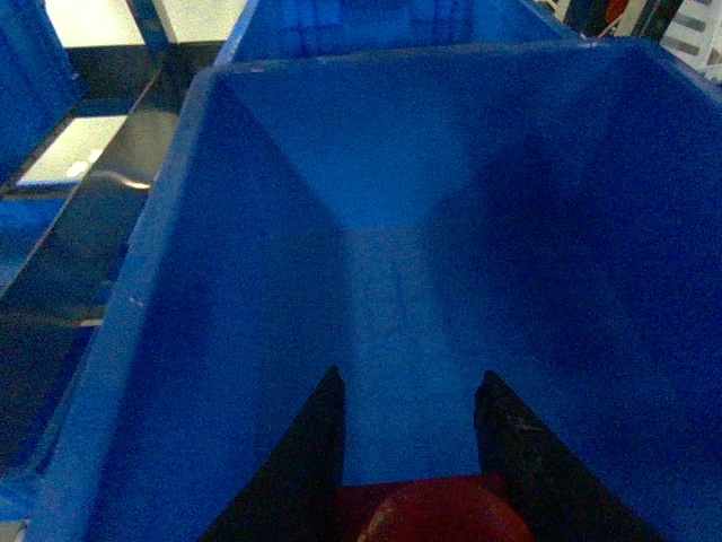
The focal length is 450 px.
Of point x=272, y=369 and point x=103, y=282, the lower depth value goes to point x=272, y=369.
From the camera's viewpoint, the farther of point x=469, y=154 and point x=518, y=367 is point x=469, y=154.
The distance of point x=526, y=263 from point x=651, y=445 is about eighteen centimetres.
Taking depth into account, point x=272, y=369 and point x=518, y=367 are nineteen centimetres apart.
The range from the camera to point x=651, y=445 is thirty centimetres.
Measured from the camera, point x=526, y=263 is forty-two centimetres away.
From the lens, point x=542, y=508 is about seven centimetres away.
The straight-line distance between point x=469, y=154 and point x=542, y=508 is thirty-seven centimetres.
